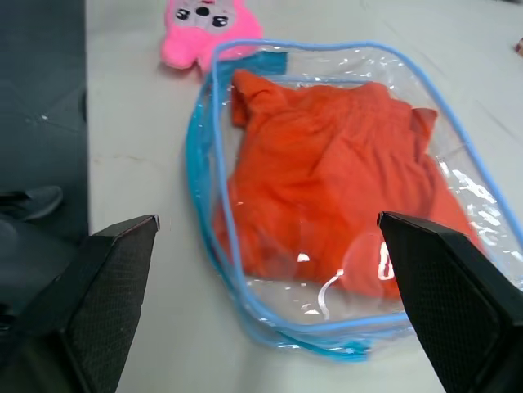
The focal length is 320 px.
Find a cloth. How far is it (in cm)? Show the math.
Position in the image: (331, 157)
Endpoints: (230, 176), (453, 197)
Span in the image = sqrt((453 - 230)^2 + (197 - 176)^2) = 224 px
Physical span: about 16.3 cm
Depth = focal length * physical span / span in the image = 320 * 16.3 / 224 = 23.3 cm
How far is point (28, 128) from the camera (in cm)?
90.2
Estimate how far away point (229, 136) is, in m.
0.272
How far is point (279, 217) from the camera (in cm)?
21.0
